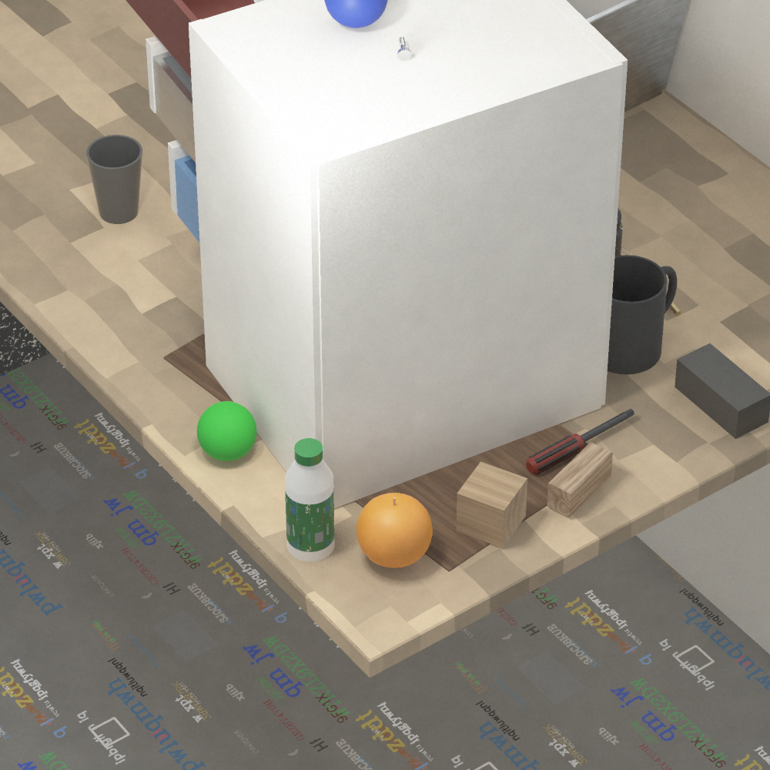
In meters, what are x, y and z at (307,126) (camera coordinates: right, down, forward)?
(-0.078, -0.260, 3.045)

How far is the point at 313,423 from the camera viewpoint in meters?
3.235

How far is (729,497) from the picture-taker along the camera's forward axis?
4.174 m

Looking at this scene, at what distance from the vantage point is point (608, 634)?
4.280 meters

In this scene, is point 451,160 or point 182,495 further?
point 182,495

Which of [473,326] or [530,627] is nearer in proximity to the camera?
[473,326]

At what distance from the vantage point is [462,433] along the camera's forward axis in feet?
10.998

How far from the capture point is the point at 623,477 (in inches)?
132.39

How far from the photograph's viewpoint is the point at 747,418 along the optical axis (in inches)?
133.83

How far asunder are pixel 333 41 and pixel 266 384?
15.94 inches

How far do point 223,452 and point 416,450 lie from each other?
213 millimetres

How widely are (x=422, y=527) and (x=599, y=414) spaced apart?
0.325 meters

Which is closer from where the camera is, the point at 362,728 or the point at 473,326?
the point at 473,326

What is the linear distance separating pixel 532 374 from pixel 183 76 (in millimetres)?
521

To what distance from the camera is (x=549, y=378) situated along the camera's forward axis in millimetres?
3368

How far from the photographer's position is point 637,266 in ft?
11.445

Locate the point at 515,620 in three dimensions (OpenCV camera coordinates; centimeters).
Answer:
(18.6, 33.4, 430.1)
